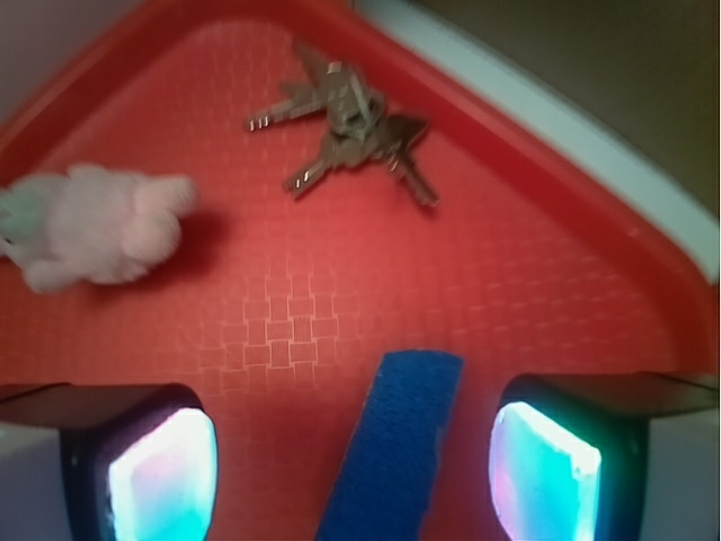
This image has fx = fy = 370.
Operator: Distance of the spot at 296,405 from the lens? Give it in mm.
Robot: 134 millimeters or so.
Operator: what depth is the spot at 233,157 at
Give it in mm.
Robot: Roughly 159 millimeters from the viewpoint.
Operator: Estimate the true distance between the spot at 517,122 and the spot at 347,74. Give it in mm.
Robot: roughly 74 millimeters
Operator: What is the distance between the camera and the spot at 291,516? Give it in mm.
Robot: Roughly 125 millimeters from the viewpoint.
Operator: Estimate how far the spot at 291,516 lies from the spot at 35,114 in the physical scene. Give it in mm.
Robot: ~197 millimeters
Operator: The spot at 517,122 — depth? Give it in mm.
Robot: Around 146 millimeters.
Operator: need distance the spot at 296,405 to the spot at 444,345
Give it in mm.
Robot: The distance is about 59 millimeters.
